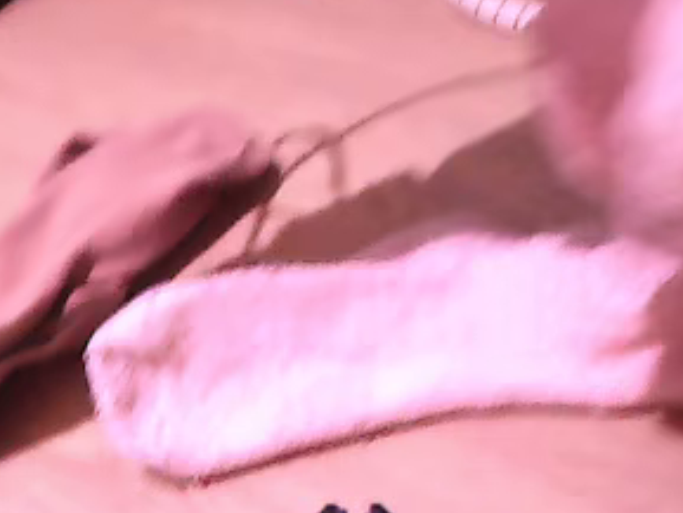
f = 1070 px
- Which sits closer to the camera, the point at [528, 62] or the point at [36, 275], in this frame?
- the point at [36, 275]
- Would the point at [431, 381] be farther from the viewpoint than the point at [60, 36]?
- no
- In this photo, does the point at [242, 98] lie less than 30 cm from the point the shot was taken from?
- no
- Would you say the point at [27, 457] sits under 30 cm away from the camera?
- no
